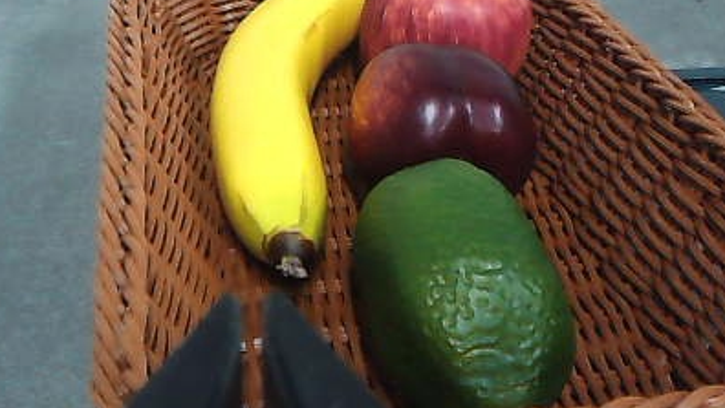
Q1. Please estimate the fingertips' distance from the banana. Give it in centimeters.
A1. 17.2 centimetres

Q2. Please estimate the fingertips' distance from the red apple. Give it in centimeters.
A2. 22.4 centimetres

Q3. Please estimate the fingertips' distance from the dark red plum. Give it in centimeters.
A3. 16.7 centimetres

Q4. Please estimate the fingertips' distance from the avocado. Give it in centimeters.
A4. 10.1 centimetres

